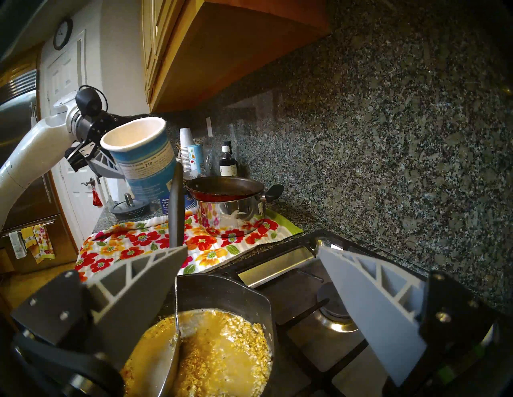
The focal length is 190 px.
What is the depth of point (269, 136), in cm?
64.9
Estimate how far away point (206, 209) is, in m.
0.474
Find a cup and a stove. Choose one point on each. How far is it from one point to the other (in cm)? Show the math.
Cup: at (139, 146), depth ≈ 18.6 cm
Stove: at (323, 357), depth ≈ 18.7 cm
Offset across the image ≈ 29.8 cm
Depth offset = 18.7 - 18.6 = 0.1 cm
Straight-line distance = sqrt(offset across the image^2 + depth offset^2) = sqrt(29.8^2 + 0.1^2) = 29.8 cm
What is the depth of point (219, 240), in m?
0.480
